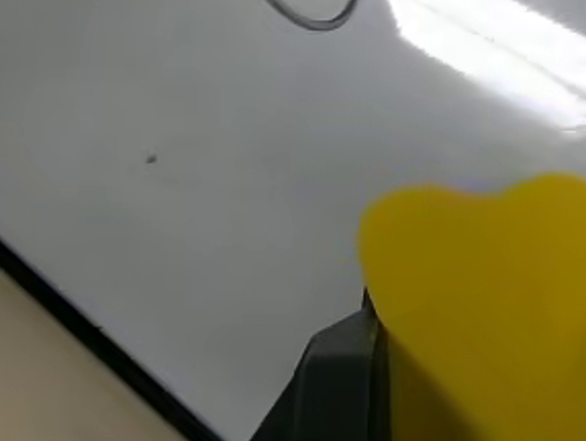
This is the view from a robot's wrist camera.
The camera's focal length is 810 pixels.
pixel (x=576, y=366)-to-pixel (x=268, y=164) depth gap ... 2.1 inches
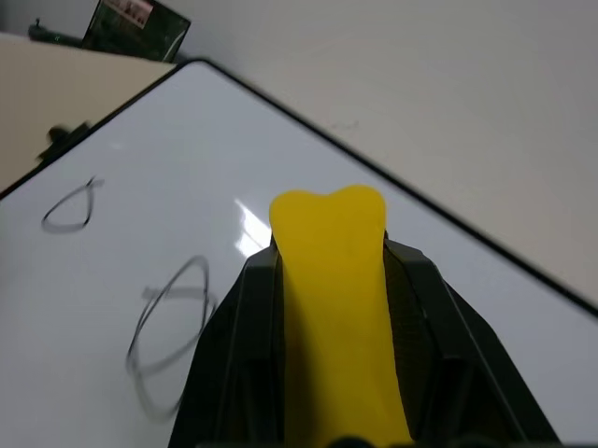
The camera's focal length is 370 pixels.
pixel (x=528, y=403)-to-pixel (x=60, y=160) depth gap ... 5.7 inches
